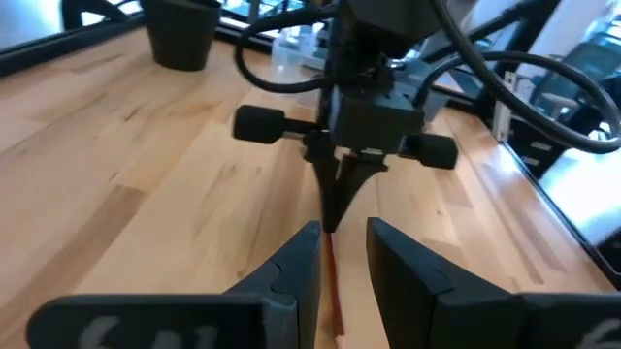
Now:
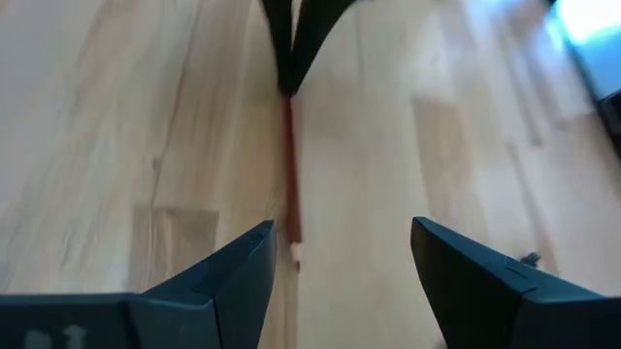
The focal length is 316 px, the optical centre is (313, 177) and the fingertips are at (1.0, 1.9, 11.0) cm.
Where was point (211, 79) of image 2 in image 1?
[277, 222]
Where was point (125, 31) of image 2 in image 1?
[227, 193]
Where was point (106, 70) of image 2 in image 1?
[213, 215]
